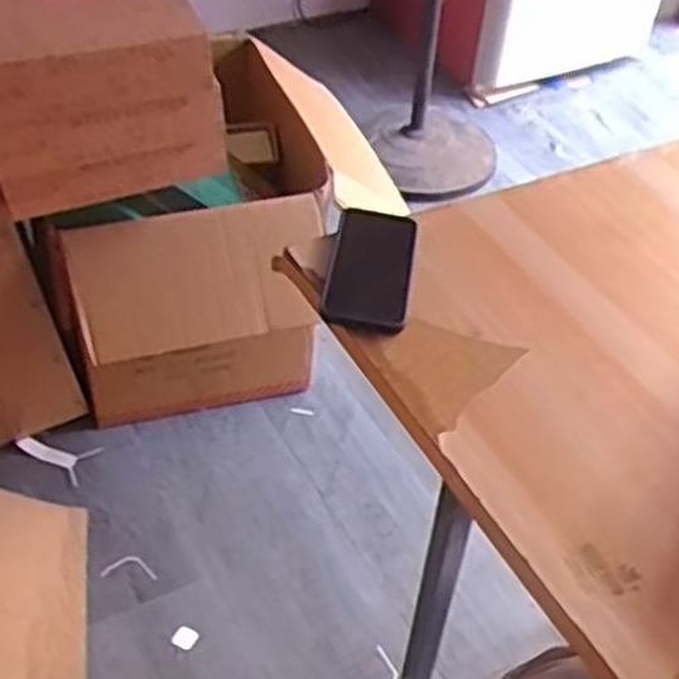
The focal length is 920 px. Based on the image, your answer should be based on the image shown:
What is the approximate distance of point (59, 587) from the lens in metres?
1.432

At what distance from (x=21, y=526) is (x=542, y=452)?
1.040 meters

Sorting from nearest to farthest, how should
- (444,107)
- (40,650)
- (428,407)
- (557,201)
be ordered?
(428,407) < (557,201) < (40,650) < (444,107)

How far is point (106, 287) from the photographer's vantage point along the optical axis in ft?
4.714

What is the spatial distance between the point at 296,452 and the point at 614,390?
3.349 feet

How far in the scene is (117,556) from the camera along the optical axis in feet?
4.987

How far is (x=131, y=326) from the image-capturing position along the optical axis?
145.4 centimetres

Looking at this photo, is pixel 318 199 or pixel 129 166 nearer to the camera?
pixel 129 166

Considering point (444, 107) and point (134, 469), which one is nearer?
point (134, 469)

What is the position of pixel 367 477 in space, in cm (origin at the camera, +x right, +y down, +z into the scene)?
(5.2, 25.9, 171.4)

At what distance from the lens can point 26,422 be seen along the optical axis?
5.263ft

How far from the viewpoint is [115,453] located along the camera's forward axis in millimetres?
1690

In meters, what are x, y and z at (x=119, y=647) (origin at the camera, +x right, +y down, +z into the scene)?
(-0.339, 0.473, 1.394)

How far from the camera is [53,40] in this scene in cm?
137.8

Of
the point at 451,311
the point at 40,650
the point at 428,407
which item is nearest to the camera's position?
the point at 428,407

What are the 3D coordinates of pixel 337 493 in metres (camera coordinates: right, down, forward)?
(-0.004, 0.286, 1.695)

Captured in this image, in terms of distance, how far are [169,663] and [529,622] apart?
1.888 feet

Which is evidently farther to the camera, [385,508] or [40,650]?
[385,508]

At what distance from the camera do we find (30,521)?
1.505 meters

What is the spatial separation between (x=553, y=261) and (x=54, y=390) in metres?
0.983

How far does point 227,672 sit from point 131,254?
2.184 feet

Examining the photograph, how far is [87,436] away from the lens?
1714mm

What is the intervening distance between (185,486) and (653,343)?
1.023m
